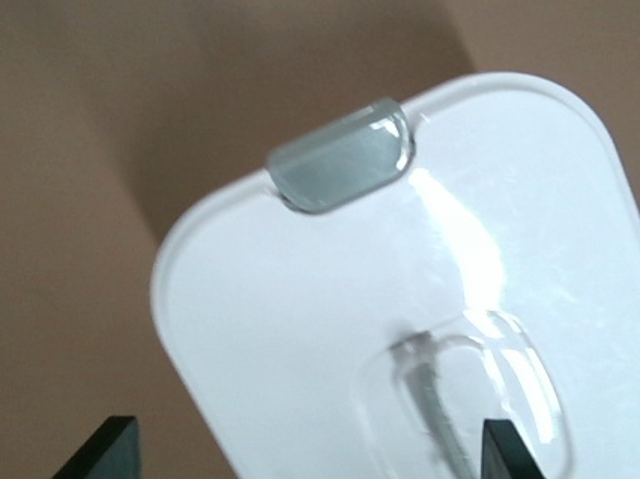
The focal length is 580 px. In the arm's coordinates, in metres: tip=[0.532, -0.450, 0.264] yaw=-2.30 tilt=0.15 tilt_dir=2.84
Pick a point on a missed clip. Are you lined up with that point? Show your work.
Missed clip: at (343, 156)
Going straight down, the gripper lands at: (310, 305)
Gap right in the image: about 0.017 m
Gap up in the image: about 0.071 m
Image right, in the arm's axes = (cos(yaw), sin(yaw)) = (cos(-2.30), sin(-2.30)) = (-0.666, -0.746)
Image up, in the arm's axes = (-sin(yaw), cos(yaw)) = (0.746, -0.666)
Move = gap right * image right + gap up * image up = 0.017 * (-0.666, -0.746) + 0.071 * (0.746, -0.666) = (0.042, -0.060) m
New position = tip + move = (0.532, -0.450) + (0.042, -0.060) = (0.574, -0.510) m
Distance to move = sqrt(0.042^2 + (-0.060)^2) = 0.073 m
Lined up (within 0.02 m)? 0.073 >= 0.02, so no
